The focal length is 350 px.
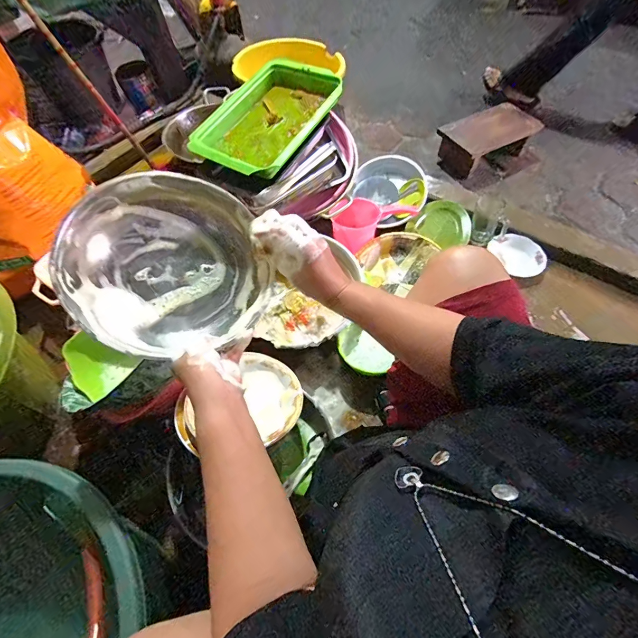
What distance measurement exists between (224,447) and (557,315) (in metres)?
0.918

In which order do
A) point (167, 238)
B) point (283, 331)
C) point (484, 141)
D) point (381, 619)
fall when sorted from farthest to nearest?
point (484, 141) > point (283, 331) > point (167, 238) > point (381, 619)

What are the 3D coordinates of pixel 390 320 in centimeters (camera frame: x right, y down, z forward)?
(9.0, 0.2, 44.0)

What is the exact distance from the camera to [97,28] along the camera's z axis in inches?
46.68

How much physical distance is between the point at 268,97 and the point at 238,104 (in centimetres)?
9.2

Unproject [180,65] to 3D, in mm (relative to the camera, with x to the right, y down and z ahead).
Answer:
(-535, -981, 1350)

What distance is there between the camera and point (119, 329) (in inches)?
16.84

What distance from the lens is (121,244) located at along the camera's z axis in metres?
0.460

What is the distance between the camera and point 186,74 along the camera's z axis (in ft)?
4.543

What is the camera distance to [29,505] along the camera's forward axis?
0.665m

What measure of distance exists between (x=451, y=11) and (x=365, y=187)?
1.612 metres

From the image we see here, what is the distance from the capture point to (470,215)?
1.026 metres

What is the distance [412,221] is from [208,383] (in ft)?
2.811

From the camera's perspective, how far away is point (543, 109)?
1.462 metres

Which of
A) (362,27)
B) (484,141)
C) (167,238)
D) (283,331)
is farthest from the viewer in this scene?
(362,27)

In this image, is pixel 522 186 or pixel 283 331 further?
pixel 522 186

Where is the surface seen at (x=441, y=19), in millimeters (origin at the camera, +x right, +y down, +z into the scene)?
(669, -1631, 1899)

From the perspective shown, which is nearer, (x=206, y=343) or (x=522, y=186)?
(x=206, y=343)

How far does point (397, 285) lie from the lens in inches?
38.16

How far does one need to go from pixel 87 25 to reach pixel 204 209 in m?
1.248

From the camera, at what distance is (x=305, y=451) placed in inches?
29.55

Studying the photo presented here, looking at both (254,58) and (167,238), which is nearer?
(167,238)

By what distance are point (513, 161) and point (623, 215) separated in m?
0.394
